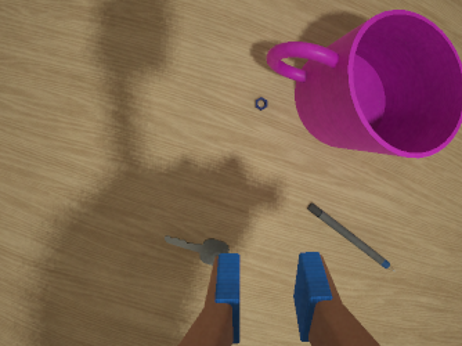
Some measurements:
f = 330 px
move needed by the fingertips to reach the mug at pixel (389, 86), gripper frame
Measure in mm.
=> right by 121 millimetres, up by 43 millimetres and forward by 182 millimetres
Is the key at pixel (204, 249) less than 400 millimetres from where the fingers end?
=> yes
How far ahead of your fingertips is the pen at pixel (349, 235), counting only the way the gripper faces in mm?
=> roughly 142 millimetres
Where does the pen at pixel (349, 235) sit laterally compared with the fingertips in mm?
=> right by 90 millimetres
